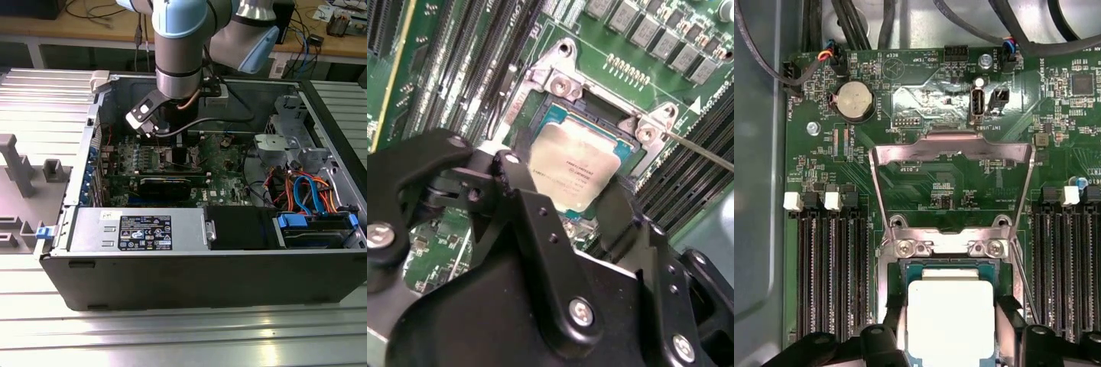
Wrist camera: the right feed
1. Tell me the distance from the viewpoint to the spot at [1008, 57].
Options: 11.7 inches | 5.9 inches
5.9 inches
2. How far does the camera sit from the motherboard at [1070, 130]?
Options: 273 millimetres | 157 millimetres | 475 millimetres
157 millimetres
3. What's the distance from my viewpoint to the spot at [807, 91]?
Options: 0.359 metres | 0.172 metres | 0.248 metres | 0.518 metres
0.172 metres
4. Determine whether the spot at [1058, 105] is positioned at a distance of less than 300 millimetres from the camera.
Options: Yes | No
Yes
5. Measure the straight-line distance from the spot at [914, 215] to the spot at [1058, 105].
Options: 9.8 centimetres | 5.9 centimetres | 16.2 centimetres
9.8 centimetres
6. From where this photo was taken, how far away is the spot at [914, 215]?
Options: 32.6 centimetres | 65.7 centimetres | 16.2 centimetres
16.2 centimetres
